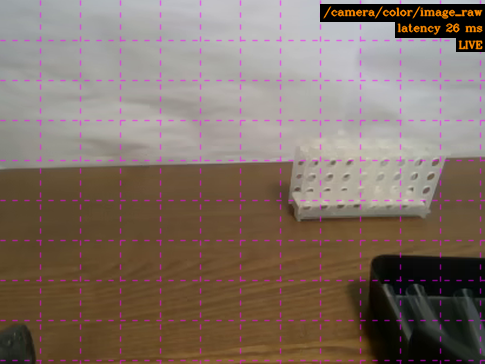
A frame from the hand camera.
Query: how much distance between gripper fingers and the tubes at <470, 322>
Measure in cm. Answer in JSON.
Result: {"result_cm": 33.9}
